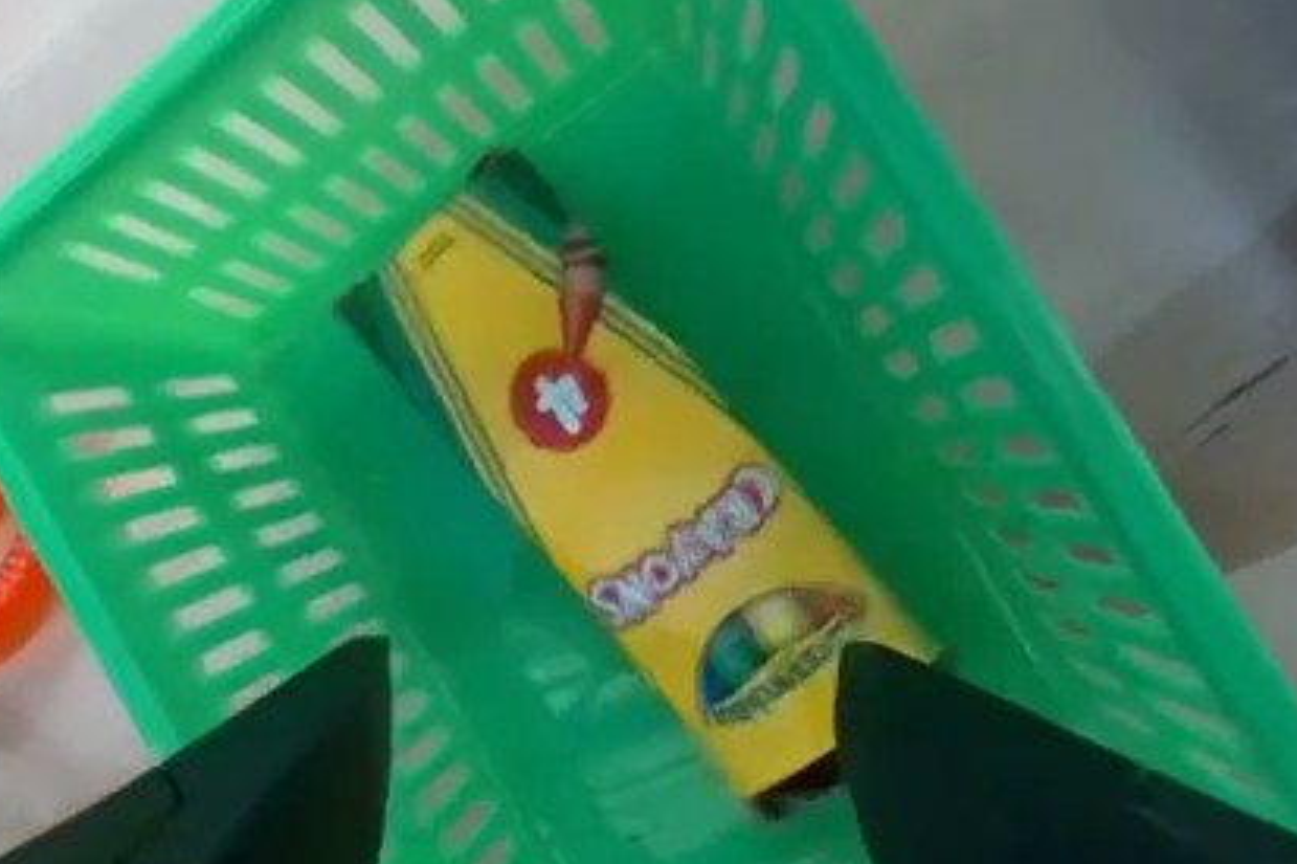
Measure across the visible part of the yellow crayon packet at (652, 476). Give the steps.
Physical span ≈ 3.3 cm
Endpoints: (554, 559), (727, 414)
Span in pixels = √((727 − 554)² + (559 − 414)²) = 226 px
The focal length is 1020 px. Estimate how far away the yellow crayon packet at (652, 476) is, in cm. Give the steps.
Depth = focal length × physical span ÷ span in pixels = 1020 × 3.3 ÷ 226 = 14.9 cm
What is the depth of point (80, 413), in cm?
14.3
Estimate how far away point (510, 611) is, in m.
0.173
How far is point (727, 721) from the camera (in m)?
0.148
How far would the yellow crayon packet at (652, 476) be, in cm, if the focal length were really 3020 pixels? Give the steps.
Depth = focal length × physical span ÷ span in pixels = 3020 × 3.3 ÷ 226 = 44.1 cm
